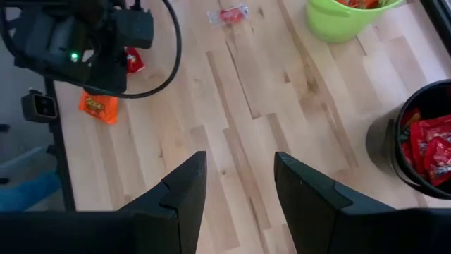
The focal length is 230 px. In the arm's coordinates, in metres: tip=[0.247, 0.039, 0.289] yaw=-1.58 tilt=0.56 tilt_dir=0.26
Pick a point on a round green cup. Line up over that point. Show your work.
Round green cup: pixel (337, 21)
Where the gripper would land: (259, 167)
Gap right in the image ≈ 0.122 m
Gap up in the image ≈ 0.216 m
Image right, in the arm's axes = (cos(yaw), sin(yaw)) = (cos(-1.58), sin(-1.58)) = (-0.009, -1.000)
Image up, in the arm's axes = (-sin(yaw), cos(yaw)) = (1.000, -0.009)
Move = gap right * image right + gap up * image up = 0.122 * (-0.009, -1.000) + 0.216 * (1.000, -0.009) = (0.215, -0.124) m
Target = tip + move = (0.247, 0.039) + (0.215, -0.124) = (0.462, -0.085) m
Distance to move = sqrt(0.215^2 + (-0.124)^2) = 0.248 m
Lined up before moving (within 0.02 m)? 0.248 >= 0.02, so no
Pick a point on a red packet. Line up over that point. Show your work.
Red packet: pixel (437, 154)
Where the gripper would land: (259, 167)
Gap right in the image ≈ 0.241 m
Gap up in the image ≈ 0.017 m
Image right, in the arm's axes = (cos(yaw), sin(yaw)) = (cos(-1.58), sin(-1.58)) = (-0.009, -1.000)
Image up, in the arm's axes = (-sin(yaw), cos(yaw)) = (1.000, -0.009)
Move = gap right * image right + gap up * image up = 0.241 * (-0.009, -1.000) + 0.017 * (1.000, -0.009) = (0.015, -0.241) m
Target = tip + move = (0.247, 0.039) + (0.015, -0.241) = (0.262, -0.202) m
Distance to move = sqrt(0.015^2 + (-0.241)^2) = 0.241 m
Lined up before moving (within 0.02 m)? 0.241 >= 0.02, so no
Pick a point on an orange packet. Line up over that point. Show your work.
Orange packet: pixel (99, 105)
Where the gripper would land: (259, 167)
Gap right in the image ≈ -0.293 m
Gap up in the image ≈ 0.112 m
Image right, in the arm's axes = (cos(yaw), sin(yaw)) = (cos(-1.58), sin(-1.58)) = (-0.009, -1.000)
Image up, in the arm's axes = (-sin(yaw), cos(yaw)) = (1.000, -0.009)
Move = gap right * image right + gap up * image up = -0.293 * (-0.009, -1.000) + 0.112 * (1.000, -0.009) = (0.115, 0.292) m
Target = tip + move = (0.247, 0.039) + (0.115, 0.292) = (0.362, 0.331) m
Distance to move = sqrt(0.115^2 + 0.292^2) = 0.314 m
Lined up before moving (within 0.02 m)? 0.314 >= 0.02, so no
